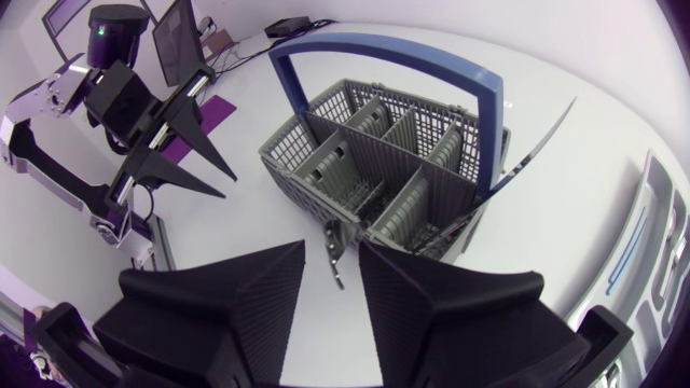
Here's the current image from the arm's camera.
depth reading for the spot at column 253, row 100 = 62.2 cm
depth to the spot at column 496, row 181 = 14.0 cm
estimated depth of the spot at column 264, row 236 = 34.1 cm
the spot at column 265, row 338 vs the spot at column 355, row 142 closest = the spot at column 265, row 338
